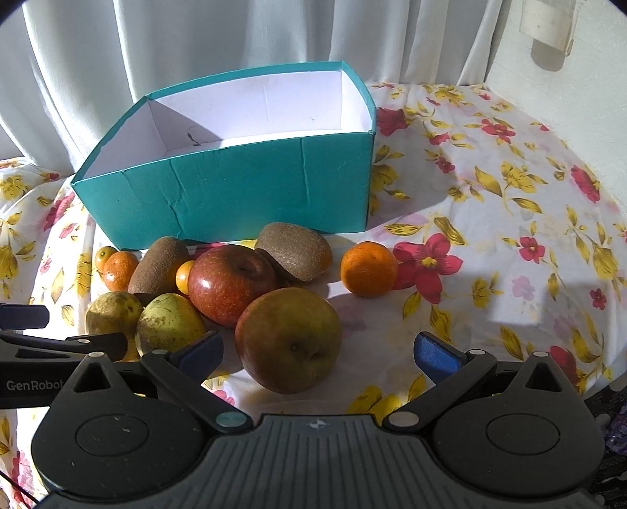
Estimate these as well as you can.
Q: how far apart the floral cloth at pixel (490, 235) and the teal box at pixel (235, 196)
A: About 25.1 centimetres, straight-line.
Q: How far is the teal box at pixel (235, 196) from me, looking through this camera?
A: It's roughly 22.6 centimetres from the lens.
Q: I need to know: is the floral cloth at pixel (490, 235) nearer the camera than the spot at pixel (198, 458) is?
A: no
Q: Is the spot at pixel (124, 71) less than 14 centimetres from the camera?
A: no
